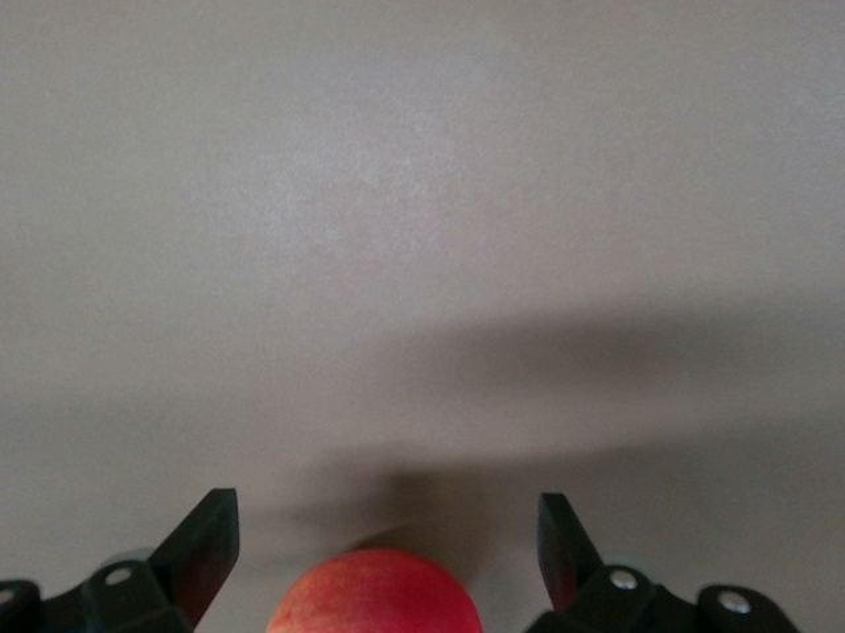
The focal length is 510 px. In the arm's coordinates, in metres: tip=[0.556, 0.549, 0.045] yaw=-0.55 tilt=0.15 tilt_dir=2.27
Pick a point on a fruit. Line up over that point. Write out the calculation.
Fruit: pixel (378, 596)
Going straight down, the gripper lands at: (415, 455)
Gap right in the image ~ -0.005 m
Gap up in the image ~ -0.031 m
Image right, in the arm's axes = (cos(yaw), sin(yaw)) = (cos(-0.55), sin(-0.55)) = (0.853, -0.523)
Image up, in the arm's axes = (-sin(yaw), cos(yaw)) = (0.523, 0.853)
Move = gap right * image right + gap up * image up = -0.005 * (0.853, -0.523) + (-0.031) * (0.523, 0.853) = (-0.020, -0.024) m
Target = tip + move = (0.556, 0.549) + (-0.020, -0.024) = (0.536, 0.525) m
Length of the move = sqrt((-0.020)**2 + (-0.024)**2) = 0.031 m
Lined up before the move (within 0.02 m)? 0.031 >= 0.02, so no
